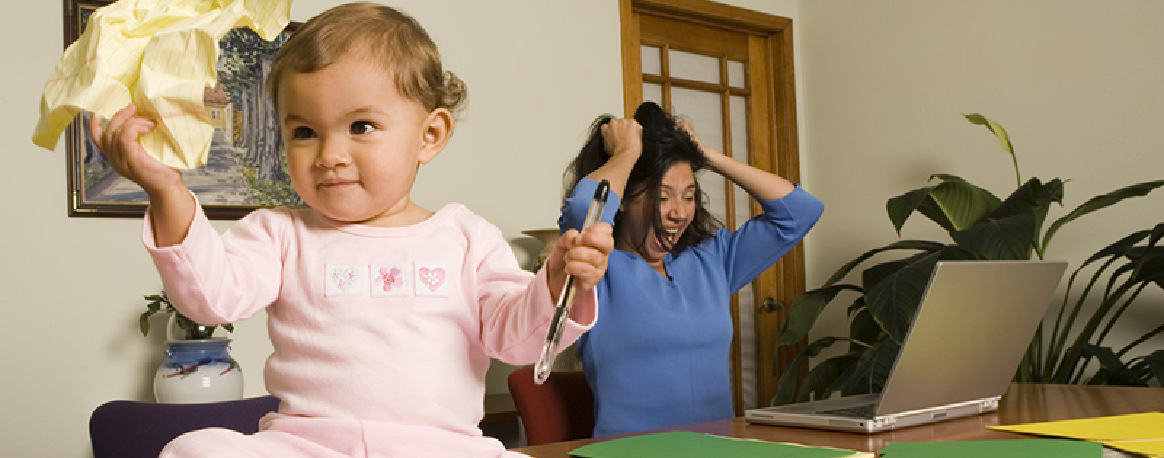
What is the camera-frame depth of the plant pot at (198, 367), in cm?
243.6
